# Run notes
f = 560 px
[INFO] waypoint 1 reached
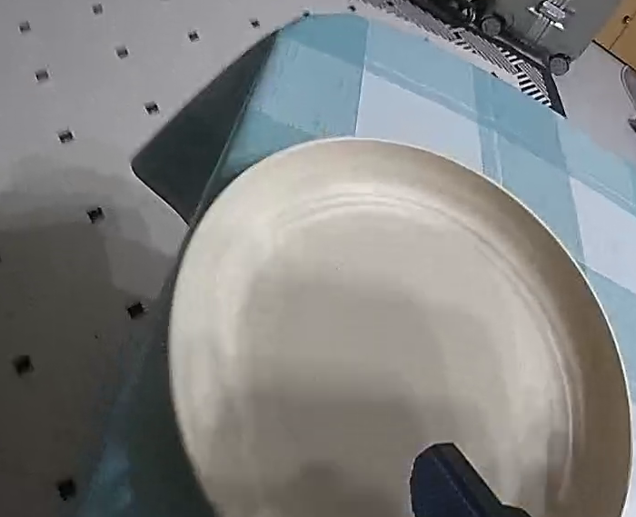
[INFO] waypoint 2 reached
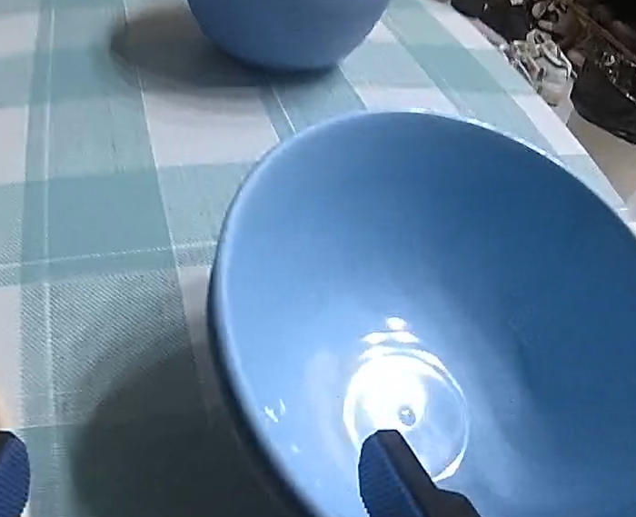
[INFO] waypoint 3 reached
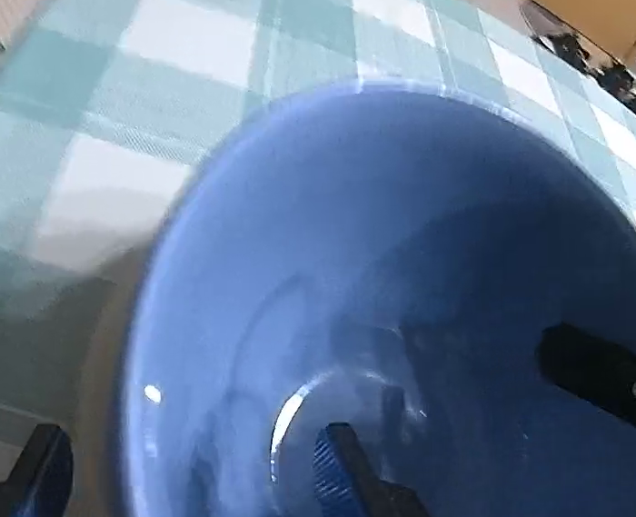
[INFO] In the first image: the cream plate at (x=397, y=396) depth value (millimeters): 195
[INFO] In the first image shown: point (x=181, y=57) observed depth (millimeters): 918
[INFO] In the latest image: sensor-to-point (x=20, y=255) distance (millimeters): 196
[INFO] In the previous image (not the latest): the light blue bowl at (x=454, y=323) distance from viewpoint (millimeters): 222
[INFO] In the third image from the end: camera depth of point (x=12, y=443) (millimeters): 495
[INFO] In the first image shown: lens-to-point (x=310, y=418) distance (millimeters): 176
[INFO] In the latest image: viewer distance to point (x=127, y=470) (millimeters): 70
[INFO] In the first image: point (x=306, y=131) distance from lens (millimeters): 255
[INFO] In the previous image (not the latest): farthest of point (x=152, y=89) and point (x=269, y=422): point (x=152, y=89)
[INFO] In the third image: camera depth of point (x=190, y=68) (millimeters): 295
